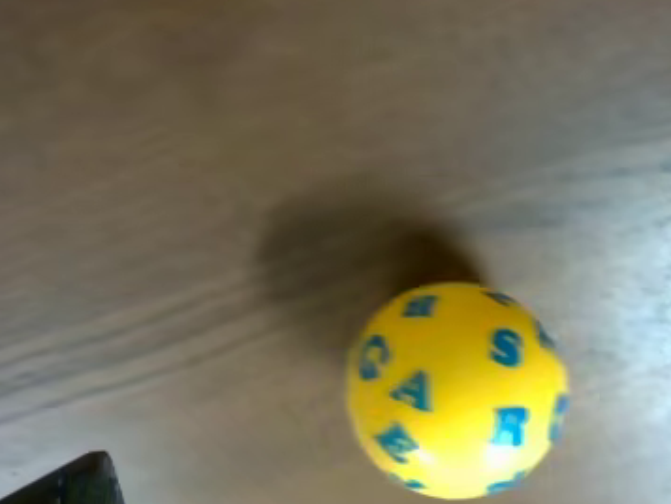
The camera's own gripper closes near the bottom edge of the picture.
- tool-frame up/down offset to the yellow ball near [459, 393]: 26 millimetres down
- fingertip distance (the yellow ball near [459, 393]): 65 millimetres
